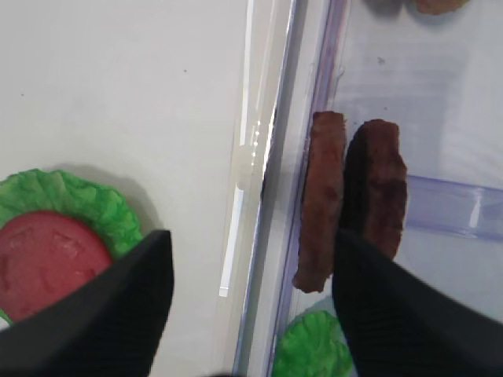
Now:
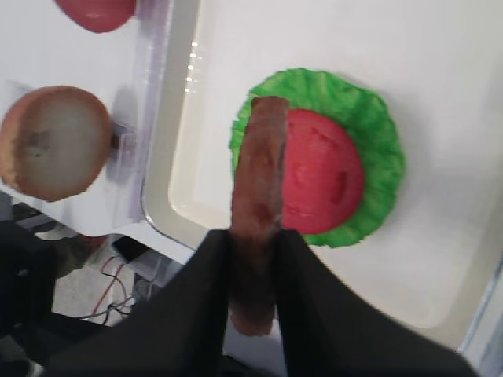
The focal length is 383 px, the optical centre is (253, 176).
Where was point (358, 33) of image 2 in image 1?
[94, 128]
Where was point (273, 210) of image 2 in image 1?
moved
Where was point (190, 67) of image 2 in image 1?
out of view
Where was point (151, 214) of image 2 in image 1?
out of view
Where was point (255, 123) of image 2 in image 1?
moved
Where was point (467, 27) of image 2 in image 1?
[185, 120]
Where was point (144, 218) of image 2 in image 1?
out of view
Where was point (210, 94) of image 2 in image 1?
out of view
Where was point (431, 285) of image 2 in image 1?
[205, 354]
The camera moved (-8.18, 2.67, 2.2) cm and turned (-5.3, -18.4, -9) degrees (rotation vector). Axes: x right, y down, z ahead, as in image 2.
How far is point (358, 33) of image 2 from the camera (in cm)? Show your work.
Match in image 1: (94, 128)
Lens distortion: small
Corrected for the turn = (94, 128) rotated by (5.3, 18.4, 9) degrees = (235, 82)
Disparity in x = 235 - 358 = -123 px
Pixels from centre = 235 - 253 = -18 px
Depth = (focal length * move right - pixels from centre * move ahead) / disparity = (383 * (-8.18) - (-18) * 2.2) / (-123) = (-3132.94 - (-39.6)) / (-123) = -3093.34 / (-123) = 25.1 cm
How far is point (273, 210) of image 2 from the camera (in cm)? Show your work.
Match in image 1: it moved, so can't triangulate
Depth by eye ≈ 10.9 cm
